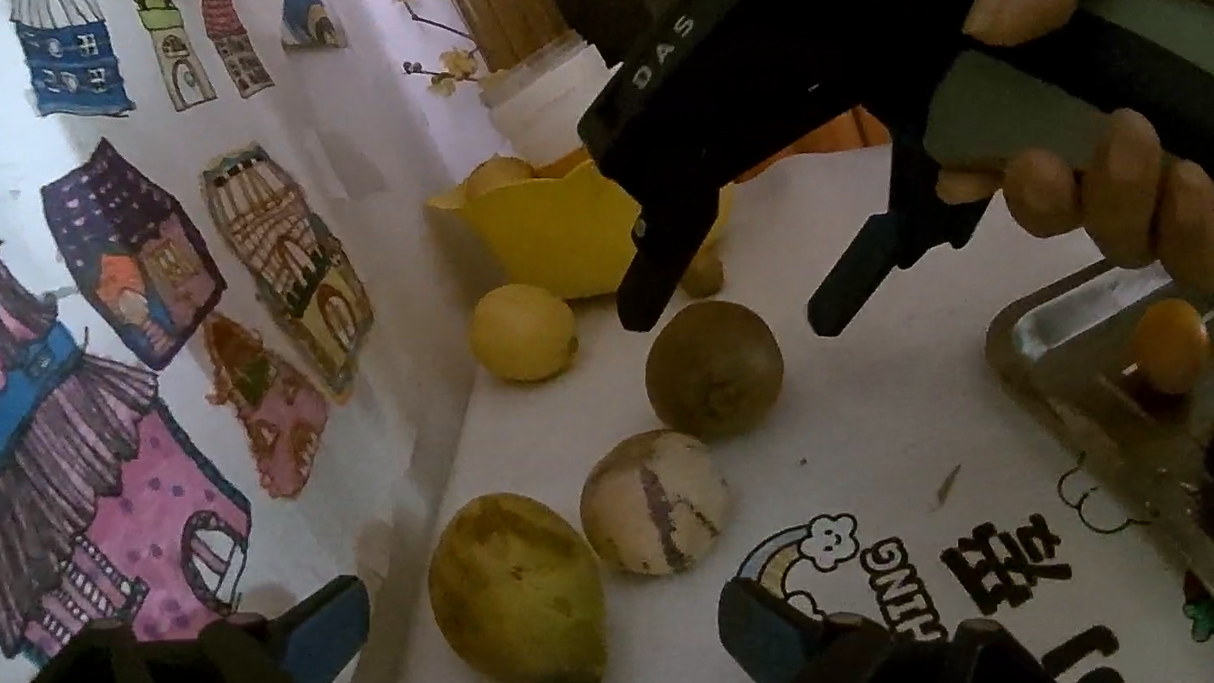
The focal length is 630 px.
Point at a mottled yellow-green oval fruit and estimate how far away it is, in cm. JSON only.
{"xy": [515, 580], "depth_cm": 16.6}
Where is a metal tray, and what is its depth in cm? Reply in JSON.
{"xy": [1061, 344], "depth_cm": 18.7}
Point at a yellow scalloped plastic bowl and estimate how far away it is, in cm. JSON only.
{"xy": [557, 233], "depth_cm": 35.0}
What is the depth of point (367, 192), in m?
0.316
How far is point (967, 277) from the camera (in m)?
0.253
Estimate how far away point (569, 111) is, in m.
0.340
